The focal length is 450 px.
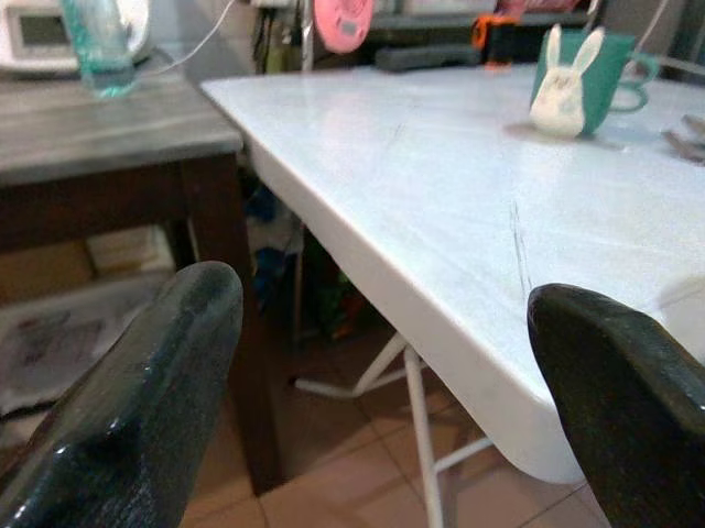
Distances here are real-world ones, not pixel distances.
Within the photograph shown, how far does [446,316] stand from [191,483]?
166mm

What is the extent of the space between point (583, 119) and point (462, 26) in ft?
1.859

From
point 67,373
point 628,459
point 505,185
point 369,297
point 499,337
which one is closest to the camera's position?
point 628,459

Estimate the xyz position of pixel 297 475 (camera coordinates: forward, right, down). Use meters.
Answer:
(0.910, -0.118, 0.438)

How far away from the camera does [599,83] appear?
16.34 inches

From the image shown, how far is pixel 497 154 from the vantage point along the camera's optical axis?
1.390 ft

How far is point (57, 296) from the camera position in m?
0.918

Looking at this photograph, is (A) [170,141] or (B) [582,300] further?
(A) [170,141]

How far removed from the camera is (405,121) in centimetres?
52.6

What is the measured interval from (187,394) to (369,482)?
3.075 feet

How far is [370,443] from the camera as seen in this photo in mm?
974

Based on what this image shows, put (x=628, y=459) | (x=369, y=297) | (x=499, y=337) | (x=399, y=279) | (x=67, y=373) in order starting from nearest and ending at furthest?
(x=628, y=459)
(x=499, y=337)
(x=399, y=279)
(x=369, y=297)
(x=67, y=373)

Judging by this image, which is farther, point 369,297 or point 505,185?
point 505,185

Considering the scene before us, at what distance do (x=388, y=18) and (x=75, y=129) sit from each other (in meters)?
0.603

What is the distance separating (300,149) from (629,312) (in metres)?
0.398

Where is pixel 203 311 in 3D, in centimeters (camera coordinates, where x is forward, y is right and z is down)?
(7.7, -2.6, 0.9)

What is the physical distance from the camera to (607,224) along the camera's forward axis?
30.7 cm

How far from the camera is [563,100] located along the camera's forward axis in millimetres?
430

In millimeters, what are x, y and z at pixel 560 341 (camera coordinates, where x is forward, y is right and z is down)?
(88, 40, 16)

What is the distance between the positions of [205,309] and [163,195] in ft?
1.463

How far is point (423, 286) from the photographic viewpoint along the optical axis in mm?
243

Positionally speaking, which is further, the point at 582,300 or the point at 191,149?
the point at 191,149

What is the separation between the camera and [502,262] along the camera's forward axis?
0.265 m
